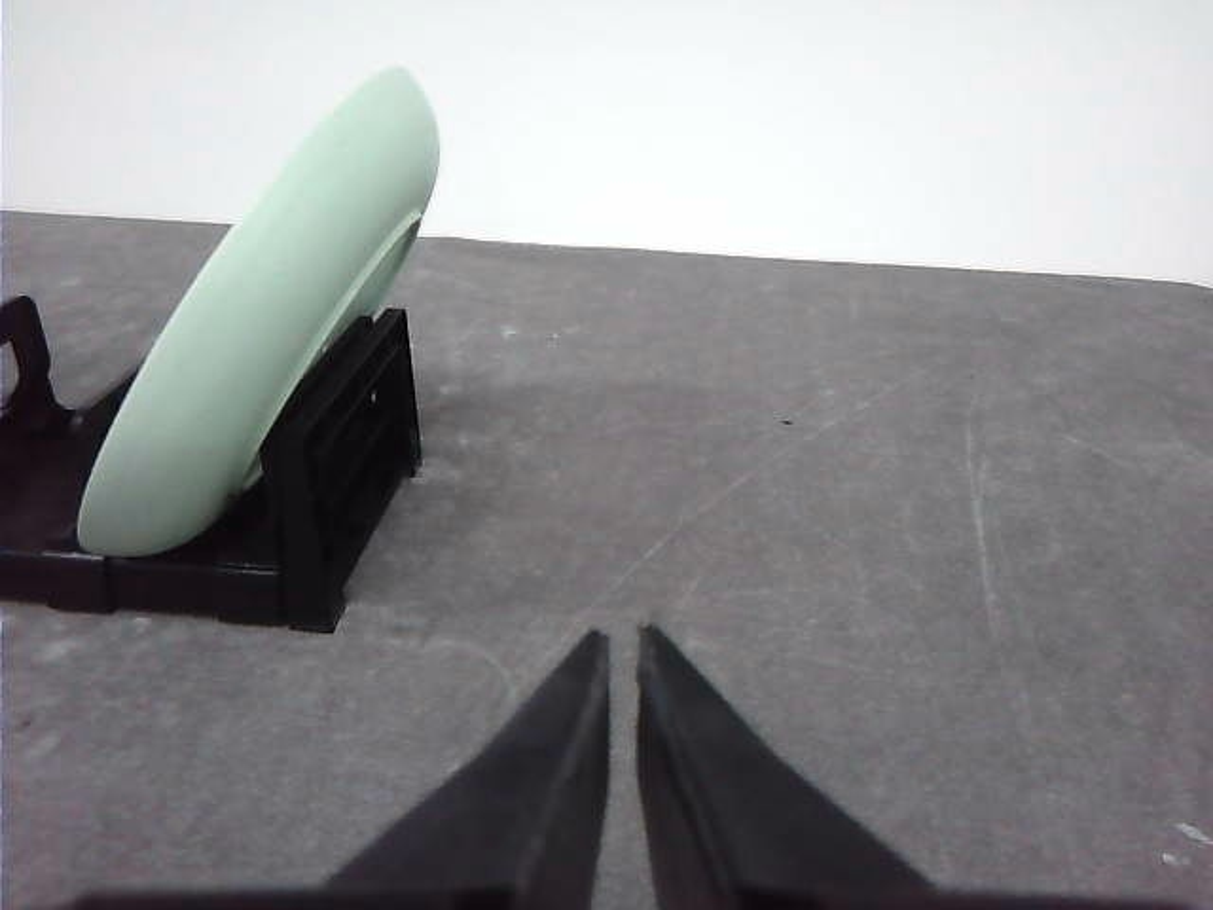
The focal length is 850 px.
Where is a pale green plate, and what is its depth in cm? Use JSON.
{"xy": [313, 256], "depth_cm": 23.2}
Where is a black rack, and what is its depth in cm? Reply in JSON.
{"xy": [271, 564], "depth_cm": 29.7}
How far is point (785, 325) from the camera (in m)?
0.57
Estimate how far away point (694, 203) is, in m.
0.68
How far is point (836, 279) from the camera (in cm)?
65.7
